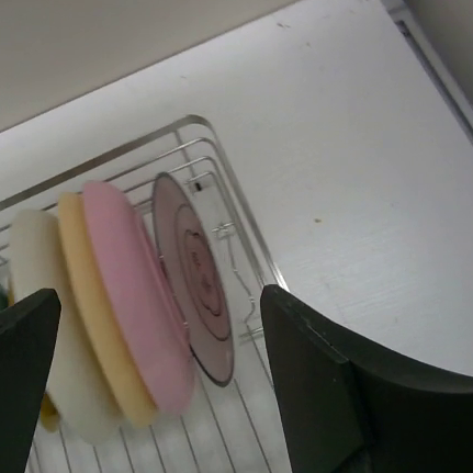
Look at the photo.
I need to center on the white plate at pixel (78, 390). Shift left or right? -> left
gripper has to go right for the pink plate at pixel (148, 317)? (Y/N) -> N
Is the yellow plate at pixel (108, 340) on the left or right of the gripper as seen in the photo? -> Left!
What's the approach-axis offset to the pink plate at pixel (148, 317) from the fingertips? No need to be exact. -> Something like 6 cm.
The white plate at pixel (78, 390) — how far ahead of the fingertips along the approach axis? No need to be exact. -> About 2 cm.
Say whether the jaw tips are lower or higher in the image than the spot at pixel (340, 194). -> In the image, the jaw tips appear lower than the spot at pixel (340, 194).
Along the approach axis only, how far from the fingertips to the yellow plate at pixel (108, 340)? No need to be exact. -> About 4 cm along the axis.
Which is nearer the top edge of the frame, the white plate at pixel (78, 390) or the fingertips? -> The fingertips are closer to the top edge than the white plate at pixel (78, 390).
